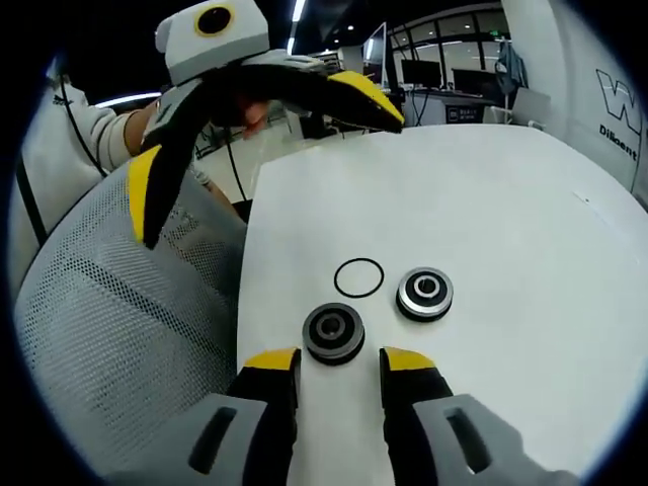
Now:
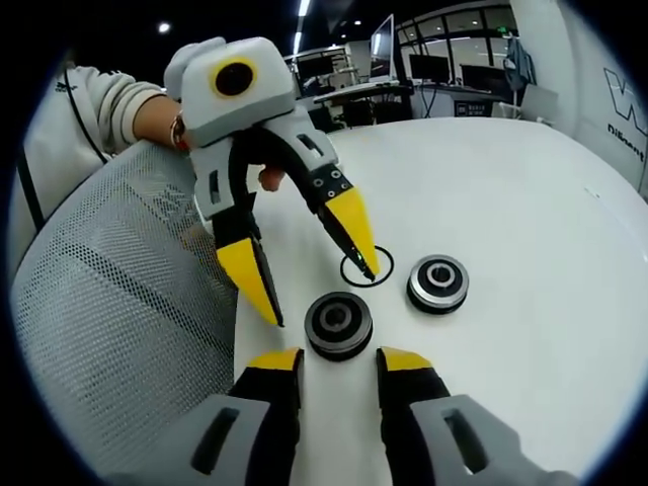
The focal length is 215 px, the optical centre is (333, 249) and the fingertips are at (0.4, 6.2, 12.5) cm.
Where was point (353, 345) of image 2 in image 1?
[347, 351]
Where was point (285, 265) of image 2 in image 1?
[281, 277]
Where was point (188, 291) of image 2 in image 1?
[191, 303]
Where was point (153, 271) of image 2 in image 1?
[156, 285]
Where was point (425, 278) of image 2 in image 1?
[412, 290]
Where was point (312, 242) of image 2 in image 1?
[306, 255]
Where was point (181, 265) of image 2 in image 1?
[182, 278]
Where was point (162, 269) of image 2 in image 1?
[165, 282]
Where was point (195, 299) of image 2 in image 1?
[198, 310]
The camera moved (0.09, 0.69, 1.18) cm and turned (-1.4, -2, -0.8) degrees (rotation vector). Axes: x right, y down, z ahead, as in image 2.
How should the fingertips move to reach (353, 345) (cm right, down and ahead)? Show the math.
Match in image 1: (347, 351)
Lens distortion: small
Corrected for the turn = (347, 351) rotated by (1.4, 2, 0.8) degrees = (353, 345)
Parallax in x = 353 - 353 = 0 px, too small to triangulate
Depth ~ 11.5 cm
Right of the camera ~ 1.2 cm
Down from the camera ~ 5.6 cm
From the fingertips = (right, down, depth) - fingertips = (1.2, 5.6, 11.5) - (0.4, 6.2, 12.5) = (0.8, -0.6, -1.0) cm
Between the fingers? yes
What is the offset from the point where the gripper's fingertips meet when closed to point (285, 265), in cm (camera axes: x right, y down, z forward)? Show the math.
Match in image 1: (281, 277)
Lens distortion: small
Corrected for the turn = (281, 277) rotated by (1.4, 2, 0.8) degrees = (289, 271)
Parallax in y = 271 - 265 = 6 px, too small to triangulate
Depth ~ 19.6 cm
Right of the camera = (x - centre x) * depth / focal length = (285 - 333) * 19.6 / 215 = -4.4 cm
Down from the camera = (y - centre y) * depth / focal length = (265 - 249) * 19.6 / 215 = 1.5 cm
From the fingertips = (right, down, depth) - fingertips = (-4.4, 1.5, 19.6) - (0.4, 6.2, 12.5) = (-4.8, -4.7, 7.1) cm
Between the fingers? no
